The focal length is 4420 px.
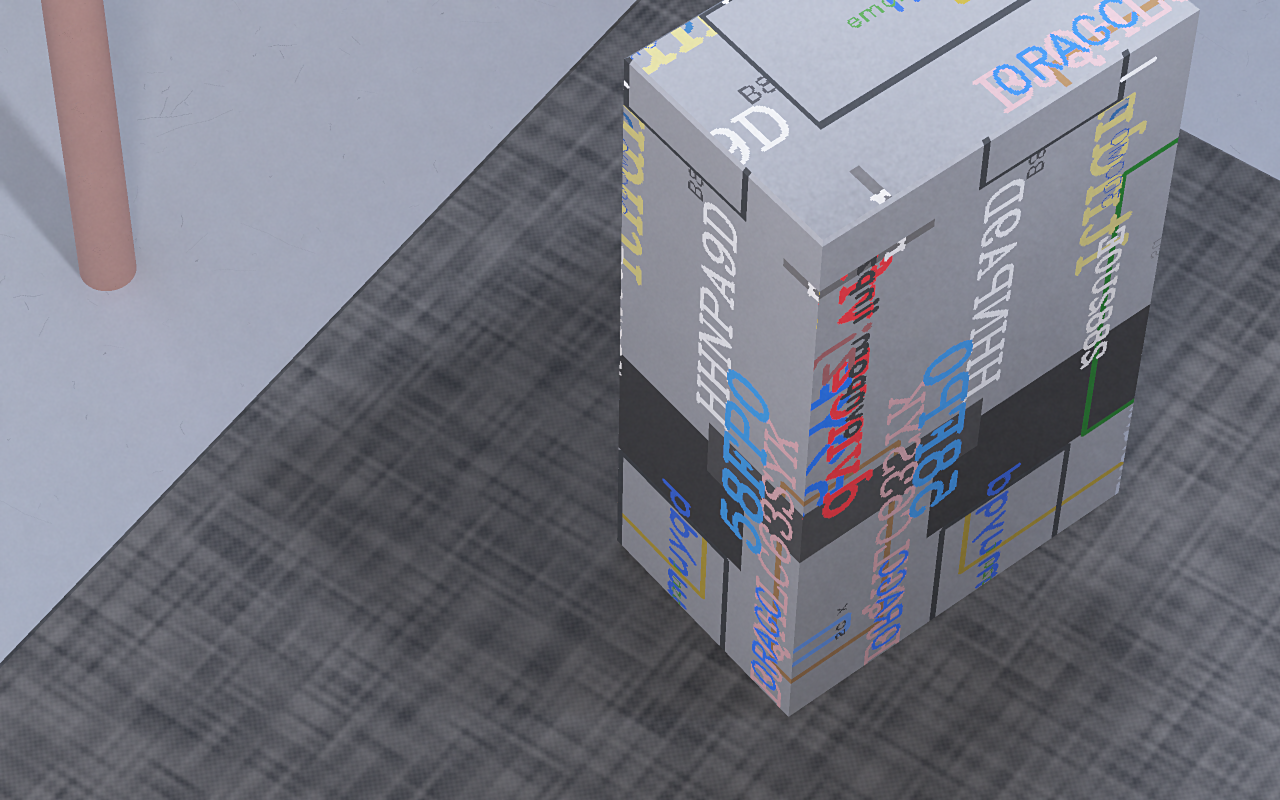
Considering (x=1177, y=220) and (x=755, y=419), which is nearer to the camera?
(x=755, y=419)

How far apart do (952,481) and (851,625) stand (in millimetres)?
42

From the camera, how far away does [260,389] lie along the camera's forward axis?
2125 millimetres

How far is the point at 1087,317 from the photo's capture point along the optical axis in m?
0.97

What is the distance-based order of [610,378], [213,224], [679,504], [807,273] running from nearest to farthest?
[807,273]
[679,504]
[610,378]
[213,224]

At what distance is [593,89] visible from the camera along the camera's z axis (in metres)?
1.12

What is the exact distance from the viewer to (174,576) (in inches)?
40.40

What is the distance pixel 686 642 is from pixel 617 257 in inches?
4.51

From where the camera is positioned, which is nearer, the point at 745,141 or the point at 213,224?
the point at 745,141

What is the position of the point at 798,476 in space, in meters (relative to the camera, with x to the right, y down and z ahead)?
(0.033, 0.016, 0.933)

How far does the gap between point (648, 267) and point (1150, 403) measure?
0.17 meters

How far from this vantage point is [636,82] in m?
0.90

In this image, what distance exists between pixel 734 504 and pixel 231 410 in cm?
117.0

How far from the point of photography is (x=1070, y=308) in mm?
960

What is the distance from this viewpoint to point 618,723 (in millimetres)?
1003

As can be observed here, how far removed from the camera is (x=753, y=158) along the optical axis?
0.88 meters

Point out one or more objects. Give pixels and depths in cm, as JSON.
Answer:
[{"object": "box", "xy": [881, 303], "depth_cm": 90.1}]

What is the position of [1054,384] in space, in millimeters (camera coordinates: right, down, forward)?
(92, -3, 980)
